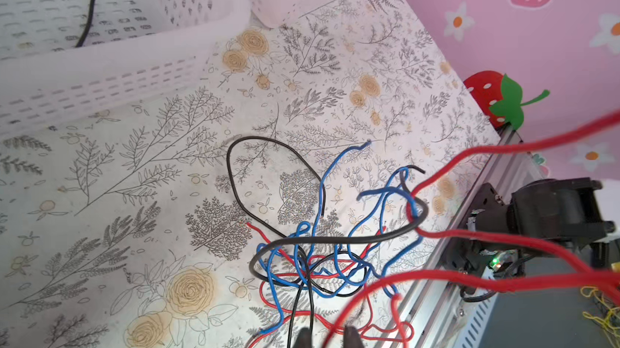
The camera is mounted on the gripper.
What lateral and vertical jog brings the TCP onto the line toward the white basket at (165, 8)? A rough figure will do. 168 mm to the left / 138 mm up.
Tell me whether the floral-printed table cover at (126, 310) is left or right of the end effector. Left.
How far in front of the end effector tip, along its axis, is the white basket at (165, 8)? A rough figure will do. 259 mm.
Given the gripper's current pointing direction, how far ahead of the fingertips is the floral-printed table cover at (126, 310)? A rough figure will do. 84 mm.
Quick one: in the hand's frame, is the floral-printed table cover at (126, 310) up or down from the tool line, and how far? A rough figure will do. 81 mm down.
